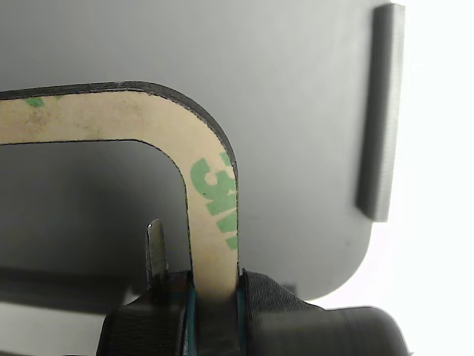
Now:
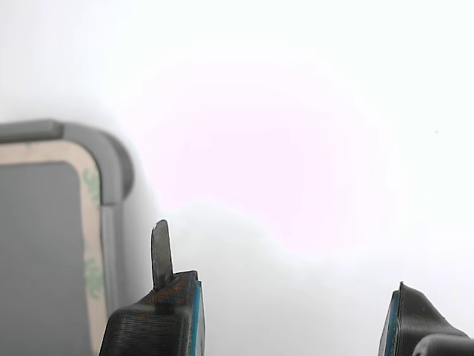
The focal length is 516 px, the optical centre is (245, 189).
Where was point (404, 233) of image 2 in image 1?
out of view
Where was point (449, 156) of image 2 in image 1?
out of view
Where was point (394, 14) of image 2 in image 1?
out of view
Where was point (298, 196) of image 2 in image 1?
out of view
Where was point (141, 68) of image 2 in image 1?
out of view
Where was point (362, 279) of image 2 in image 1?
out of view
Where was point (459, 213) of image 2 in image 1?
out of view
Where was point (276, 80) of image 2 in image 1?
out of view
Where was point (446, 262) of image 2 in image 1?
out of view
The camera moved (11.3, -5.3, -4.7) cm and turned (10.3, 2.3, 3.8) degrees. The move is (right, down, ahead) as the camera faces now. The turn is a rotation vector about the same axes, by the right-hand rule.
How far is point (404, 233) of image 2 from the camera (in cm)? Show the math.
Same point in image 1: out of view, so can't triangulate
Depth by eye ~ 32.9 cm
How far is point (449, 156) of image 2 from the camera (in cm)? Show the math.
Same point in image 1: out of view, so can't triangulate
Depth by eye ~ 32.8 cm
